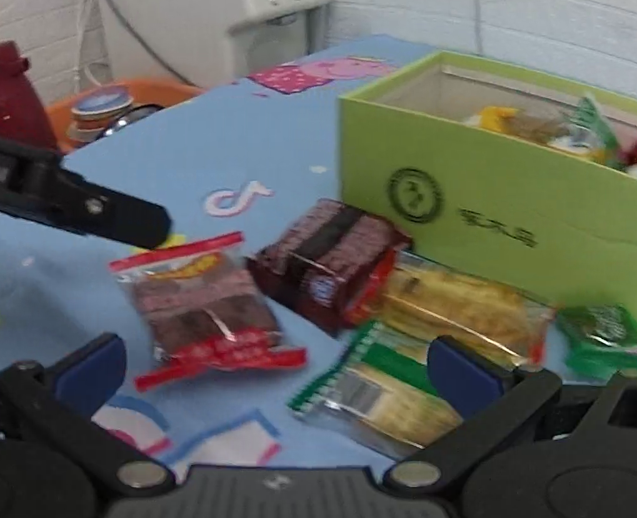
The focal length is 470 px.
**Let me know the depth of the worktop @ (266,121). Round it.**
46 centimetres

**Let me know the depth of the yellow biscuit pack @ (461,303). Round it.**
22 centimetres

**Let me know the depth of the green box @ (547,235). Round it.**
23 centimetres

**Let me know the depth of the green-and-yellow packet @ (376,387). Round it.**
19 centimetres

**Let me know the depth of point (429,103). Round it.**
37 centimetres

